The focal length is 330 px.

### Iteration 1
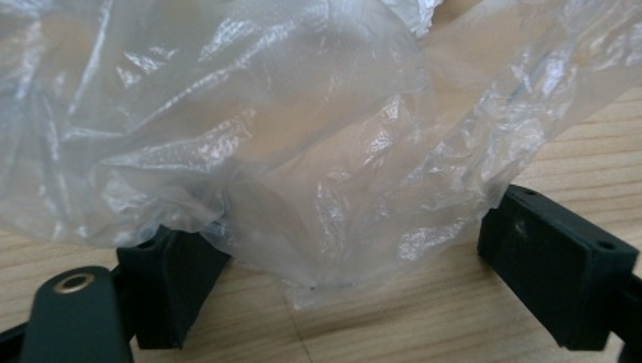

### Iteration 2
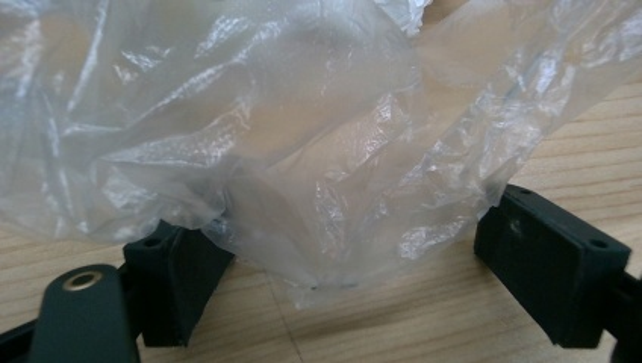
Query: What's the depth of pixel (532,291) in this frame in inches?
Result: 3 inches.
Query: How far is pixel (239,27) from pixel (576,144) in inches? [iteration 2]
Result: 5 inches.
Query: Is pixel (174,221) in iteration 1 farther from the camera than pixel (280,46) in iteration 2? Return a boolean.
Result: False
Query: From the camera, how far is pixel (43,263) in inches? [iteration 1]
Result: 4 inches.
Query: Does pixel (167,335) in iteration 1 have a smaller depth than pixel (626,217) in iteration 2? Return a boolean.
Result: True
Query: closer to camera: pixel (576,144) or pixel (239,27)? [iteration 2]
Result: Pixel (239,27).
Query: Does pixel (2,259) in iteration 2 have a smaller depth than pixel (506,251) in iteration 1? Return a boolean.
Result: False
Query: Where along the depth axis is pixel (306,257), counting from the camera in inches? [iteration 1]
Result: 3 inches.
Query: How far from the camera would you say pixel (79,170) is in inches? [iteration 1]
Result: 3 inches.
